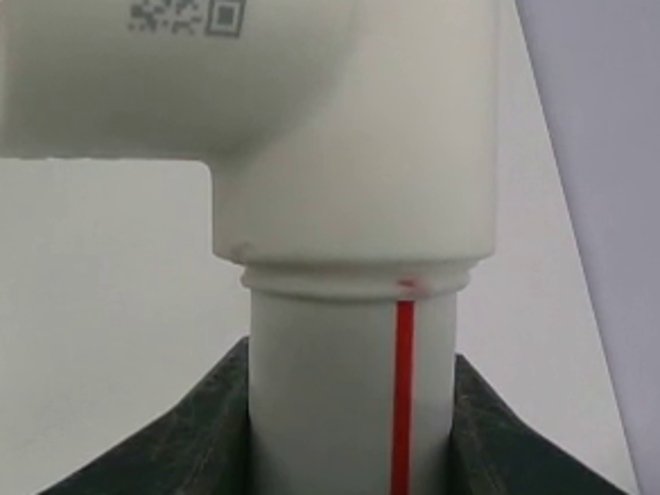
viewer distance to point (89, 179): 0.475m.
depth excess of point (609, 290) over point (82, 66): 0.597m.
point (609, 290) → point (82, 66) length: 0.646m.
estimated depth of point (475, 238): 0.105m.
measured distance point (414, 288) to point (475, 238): 0.010m.
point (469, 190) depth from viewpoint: 0.103m.
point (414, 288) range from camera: 0.103m.
